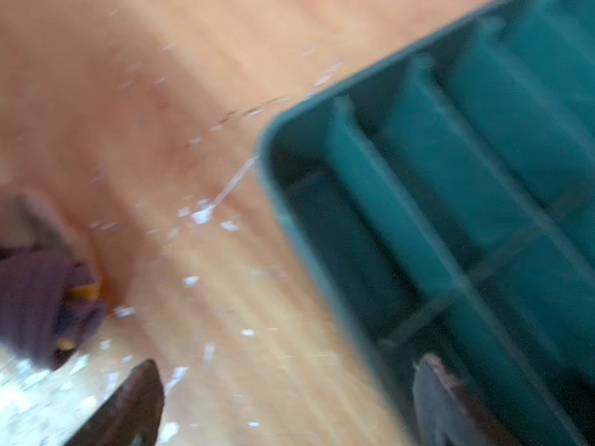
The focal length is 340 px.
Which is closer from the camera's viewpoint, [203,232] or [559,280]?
[559,280]

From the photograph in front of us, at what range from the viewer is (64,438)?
20.9 centimetres

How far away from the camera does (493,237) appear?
222mm

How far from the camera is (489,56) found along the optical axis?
21.9 centimetres

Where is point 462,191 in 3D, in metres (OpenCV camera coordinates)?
(0.107, -0.020, 0.223)

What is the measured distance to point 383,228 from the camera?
221 mm

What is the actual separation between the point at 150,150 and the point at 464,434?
0.833 ft

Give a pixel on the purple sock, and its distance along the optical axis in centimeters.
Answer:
(26,302), 17.9 centimeters

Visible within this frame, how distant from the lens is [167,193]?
0.251 meters

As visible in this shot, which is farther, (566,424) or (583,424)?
(583,424)

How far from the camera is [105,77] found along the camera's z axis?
274mm

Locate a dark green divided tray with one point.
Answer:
(553,202)

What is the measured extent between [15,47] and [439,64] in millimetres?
349

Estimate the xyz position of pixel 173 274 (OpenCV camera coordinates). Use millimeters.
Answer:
(-85, 32, 236)

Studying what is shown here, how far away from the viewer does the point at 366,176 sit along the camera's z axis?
0.672ft

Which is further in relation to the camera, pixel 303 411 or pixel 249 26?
pixel 249 26

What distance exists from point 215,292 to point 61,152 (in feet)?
0.519

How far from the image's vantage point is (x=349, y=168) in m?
0.220

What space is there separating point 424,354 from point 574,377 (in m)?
0.091
